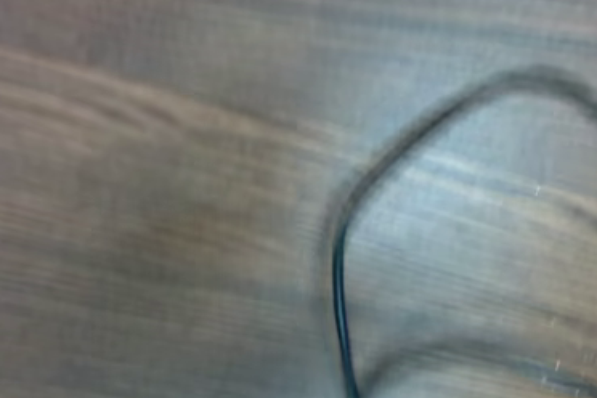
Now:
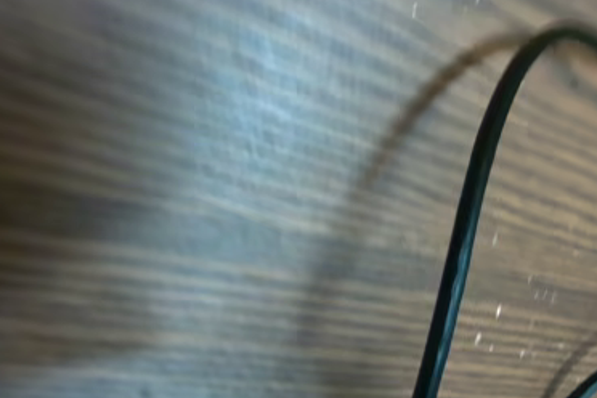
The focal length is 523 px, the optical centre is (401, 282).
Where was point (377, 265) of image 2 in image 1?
[479, 334]
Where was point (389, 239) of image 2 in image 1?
[486, 320]
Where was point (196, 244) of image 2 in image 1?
[388, 321]
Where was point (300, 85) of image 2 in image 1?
[440, 245]
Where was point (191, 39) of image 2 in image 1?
[392, 230]
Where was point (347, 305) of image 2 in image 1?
[462, 355]
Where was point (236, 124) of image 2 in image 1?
[410, 265]
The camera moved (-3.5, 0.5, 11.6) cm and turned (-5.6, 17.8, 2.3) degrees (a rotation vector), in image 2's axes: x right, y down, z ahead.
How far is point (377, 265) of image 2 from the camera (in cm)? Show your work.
Match in image 1: (479, 334)
Lens distortion: small
With the camera's turn undone = (479, 334) rotated by (5.6, -17.8, -2.3) degrees = (316, 282)
Shift in x = 316 - 377 = -61 px
Pixels from centre = 316 - 401 = -85 px
Depth = (focal length * move right - pixels from centre * move ahead) / shift = (523 * (-3.5) - (-85) * 11.6) / (-61) = (-1830.5 - (-986)) / (-61) = -844.5 / (-61) = 13.8 cm
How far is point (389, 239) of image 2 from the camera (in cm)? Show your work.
Match in image 1: (486, 320)
Lens distortion: small
With the camera's turn undone = (486, 320) rotated by (5.6, -17.8, -2.3) degrees = (323, 268)
Shift in x = 323 - 389 = -66 px
Pixels from centre = 323 - 401 = -78 px
Depth = (focal length * move right - pixels from centre * move ahead) / shift = (523 * (-3.5) - (-78) * 11.6) / (-66) = (-1830.5 - (-904.8)) / (-66) = -925.7 / (-66) = 14.0 cm
